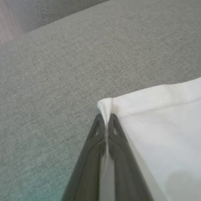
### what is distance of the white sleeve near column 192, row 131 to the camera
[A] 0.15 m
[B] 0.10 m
[B]

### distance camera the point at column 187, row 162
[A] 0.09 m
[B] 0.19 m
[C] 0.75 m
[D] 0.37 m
[A]

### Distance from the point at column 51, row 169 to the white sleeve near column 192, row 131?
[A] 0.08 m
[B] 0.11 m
[B]

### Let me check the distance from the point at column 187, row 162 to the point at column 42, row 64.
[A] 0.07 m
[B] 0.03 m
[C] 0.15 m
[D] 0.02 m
[C]

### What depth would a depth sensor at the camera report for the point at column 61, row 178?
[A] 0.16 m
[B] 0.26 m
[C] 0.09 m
[C]

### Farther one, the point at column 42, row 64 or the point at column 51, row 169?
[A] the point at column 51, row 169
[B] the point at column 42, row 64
[B]

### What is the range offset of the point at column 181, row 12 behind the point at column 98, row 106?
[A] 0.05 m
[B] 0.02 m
[A]

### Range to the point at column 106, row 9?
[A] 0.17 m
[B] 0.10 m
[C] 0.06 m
[A]

